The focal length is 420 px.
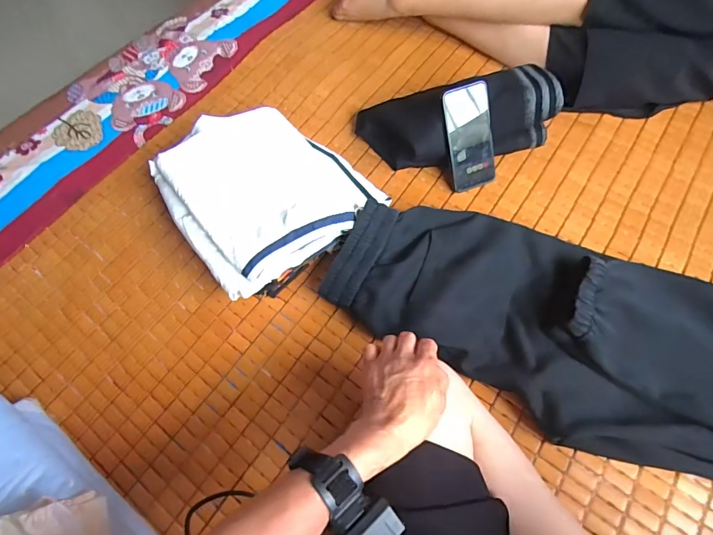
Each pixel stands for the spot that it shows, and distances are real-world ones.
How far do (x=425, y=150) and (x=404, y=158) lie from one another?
0.042 meters

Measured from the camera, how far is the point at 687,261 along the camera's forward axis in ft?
2.282

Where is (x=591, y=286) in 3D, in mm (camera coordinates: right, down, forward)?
(313, 26, 599)

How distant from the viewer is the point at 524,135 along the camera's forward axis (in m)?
0.736

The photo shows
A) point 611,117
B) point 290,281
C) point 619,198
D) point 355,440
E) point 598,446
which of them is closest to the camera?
point 355,440

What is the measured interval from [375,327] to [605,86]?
67.1 centimetres

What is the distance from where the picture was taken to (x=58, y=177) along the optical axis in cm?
72.2

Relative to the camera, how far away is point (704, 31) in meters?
0.775

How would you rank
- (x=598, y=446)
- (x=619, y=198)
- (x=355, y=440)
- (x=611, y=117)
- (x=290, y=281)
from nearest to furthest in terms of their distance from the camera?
(x=355, y=440) → (x=598, y=446) → (x=290, y=281) → (x=619, y=198) → (x=611, y=117)

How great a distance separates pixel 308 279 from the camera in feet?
2.143

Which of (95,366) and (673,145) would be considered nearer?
(95,366)

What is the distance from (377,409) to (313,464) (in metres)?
0.085

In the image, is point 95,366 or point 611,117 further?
point 611,117

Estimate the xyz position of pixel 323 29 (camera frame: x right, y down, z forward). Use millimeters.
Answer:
(-77, -528, 924)

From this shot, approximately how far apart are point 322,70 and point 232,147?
330 millimetres

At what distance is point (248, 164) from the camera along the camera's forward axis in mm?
648

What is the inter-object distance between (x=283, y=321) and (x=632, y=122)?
75.2 cm

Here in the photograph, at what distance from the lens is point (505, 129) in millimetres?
717

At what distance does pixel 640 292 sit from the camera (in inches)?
24.77

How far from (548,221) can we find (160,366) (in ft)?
2.126

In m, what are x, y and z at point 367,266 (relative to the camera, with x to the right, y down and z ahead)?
(0.013, -0.001, 0.604)

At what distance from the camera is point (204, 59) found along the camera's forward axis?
2.861 feet

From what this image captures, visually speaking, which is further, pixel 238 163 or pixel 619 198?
pixel 619 198
